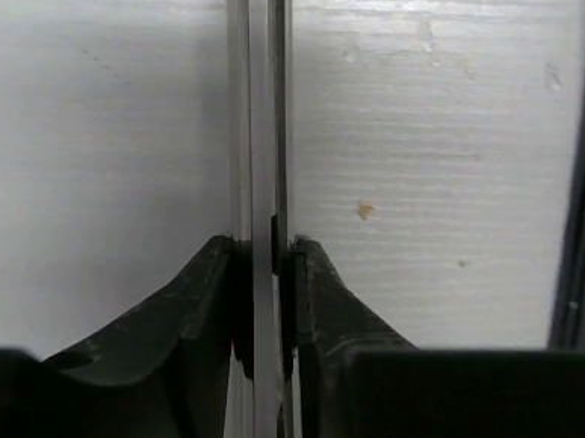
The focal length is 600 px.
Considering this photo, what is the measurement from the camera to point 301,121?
0.14 meters

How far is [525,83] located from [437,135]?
0.02 meters

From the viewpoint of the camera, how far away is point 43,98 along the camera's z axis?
5.38 inches

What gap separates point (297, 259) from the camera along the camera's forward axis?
12.7 cm

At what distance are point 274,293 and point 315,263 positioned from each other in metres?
0.03

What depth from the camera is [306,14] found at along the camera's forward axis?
133 mm

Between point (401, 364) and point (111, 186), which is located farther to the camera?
point (111, 186)

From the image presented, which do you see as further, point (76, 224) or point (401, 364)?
point (76, 224)

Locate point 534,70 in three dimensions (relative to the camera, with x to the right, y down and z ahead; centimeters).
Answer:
(5.8, -3.5, 13.9)

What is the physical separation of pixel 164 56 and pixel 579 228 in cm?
11.2

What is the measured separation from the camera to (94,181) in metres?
0.14

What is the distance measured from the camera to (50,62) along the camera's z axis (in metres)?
0.13

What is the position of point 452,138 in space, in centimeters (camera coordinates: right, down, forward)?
(3.9, -2.0, 14.4)

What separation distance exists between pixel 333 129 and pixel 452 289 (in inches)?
2.09

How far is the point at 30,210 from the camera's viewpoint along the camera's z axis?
145 millimetres

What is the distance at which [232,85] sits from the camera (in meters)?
0.14

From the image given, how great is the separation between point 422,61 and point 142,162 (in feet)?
0.23

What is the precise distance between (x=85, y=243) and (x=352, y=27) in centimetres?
8.4

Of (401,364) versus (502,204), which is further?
(502,204)

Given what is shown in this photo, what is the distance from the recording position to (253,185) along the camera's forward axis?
0.476ft

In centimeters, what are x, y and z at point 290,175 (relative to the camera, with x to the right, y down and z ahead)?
(0.0, -1.1, 14.5)
